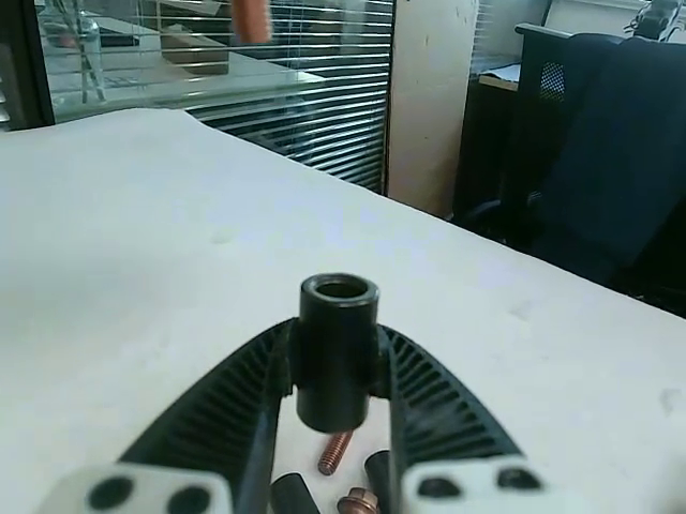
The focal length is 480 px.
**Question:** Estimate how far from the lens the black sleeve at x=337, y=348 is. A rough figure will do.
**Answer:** About 12 cm

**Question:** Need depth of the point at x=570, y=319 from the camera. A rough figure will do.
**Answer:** About 38 cm

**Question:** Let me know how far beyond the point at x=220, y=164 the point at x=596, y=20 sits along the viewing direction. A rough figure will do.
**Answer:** About 146 cm

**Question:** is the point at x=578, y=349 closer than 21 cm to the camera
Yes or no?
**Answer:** No

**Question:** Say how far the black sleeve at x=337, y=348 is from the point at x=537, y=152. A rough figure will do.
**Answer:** About 59 cm

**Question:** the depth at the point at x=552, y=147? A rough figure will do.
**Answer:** About 61 cm

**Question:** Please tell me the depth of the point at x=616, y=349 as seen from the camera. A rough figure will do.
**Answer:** About 36 cm

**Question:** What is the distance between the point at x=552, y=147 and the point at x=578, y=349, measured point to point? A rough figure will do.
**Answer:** About 34 cm

